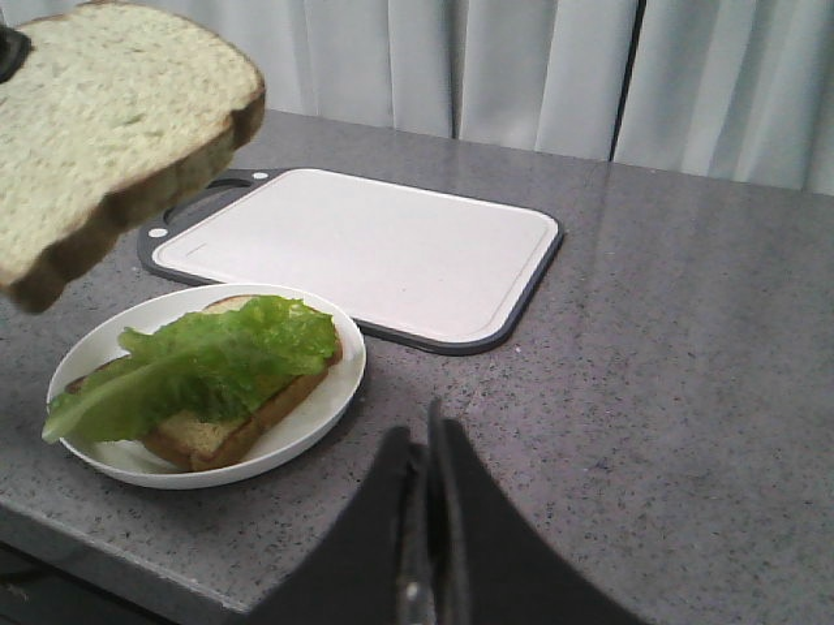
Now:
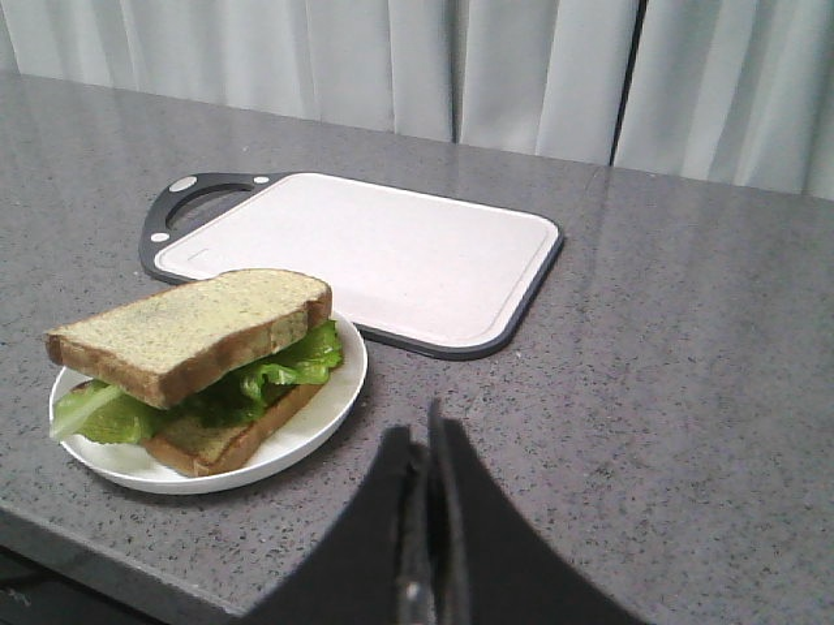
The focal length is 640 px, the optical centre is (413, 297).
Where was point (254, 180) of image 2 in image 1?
[253, 176]
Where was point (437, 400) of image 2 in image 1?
[436, 399]
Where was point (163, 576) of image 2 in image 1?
[161, 570]
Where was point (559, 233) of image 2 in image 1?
[559, 229]
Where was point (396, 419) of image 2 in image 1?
[395, 415]
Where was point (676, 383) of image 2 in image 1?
[676, 378]
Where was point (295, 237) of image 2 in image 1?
[293, 233]
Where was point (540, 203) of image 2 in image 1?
[539, 199]
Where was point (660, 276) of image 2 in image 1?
[659, 272]
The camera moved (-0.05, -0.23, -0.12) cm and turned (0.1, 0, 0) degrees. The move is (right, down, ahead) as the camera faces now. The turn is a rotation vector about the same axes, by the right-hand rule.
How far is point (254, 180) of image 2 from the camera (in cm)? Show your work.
Match in image 1: (253, 176)
Lens distortion: small
Corrected for the turn = (253, 176) rotated by (-0.1, 0, 0) degrees = (253, 177)
Parallax in y = 177 - 180 = -3 px, too small to triangulate
Estimated depth ≈ 68.5 cm
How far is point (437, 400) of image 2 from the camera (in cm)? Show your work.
Match in image 1: (436, 399)
Lens distortion: small
Corrected for the turn = (436, 399) rotated by (-0.1, 0, 0) degrees = (436, 400)
Parallax in x = 436 - 437 = -1 px, too small to triangulate
Estimated depth ≈ 38.9 cm
